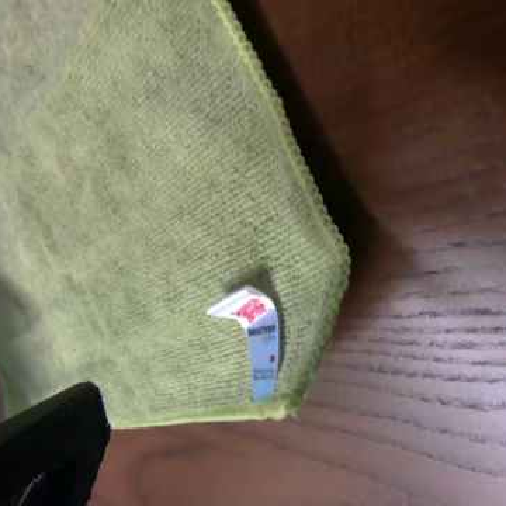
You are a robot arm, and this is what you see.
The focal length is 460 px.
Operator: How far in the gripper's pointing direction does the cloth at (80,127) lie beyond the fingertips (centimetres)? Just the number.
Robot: 10.7
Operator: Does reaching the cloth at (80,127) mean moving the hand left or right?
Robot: left
